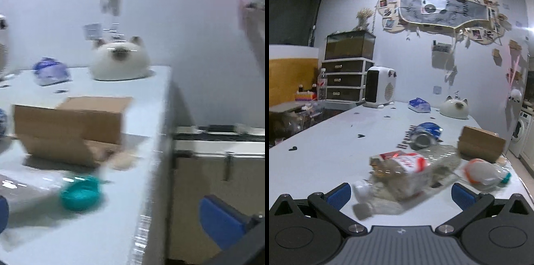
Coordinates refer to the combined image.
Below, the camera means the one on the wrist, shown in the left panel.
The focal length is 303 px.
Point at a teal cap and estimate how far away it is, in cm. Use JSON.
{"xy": [81, 193], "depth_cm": 32.2}
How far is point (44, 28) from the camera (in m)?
1.064
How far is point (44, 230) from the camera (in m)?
0.290
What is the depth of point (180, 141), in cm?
93.1
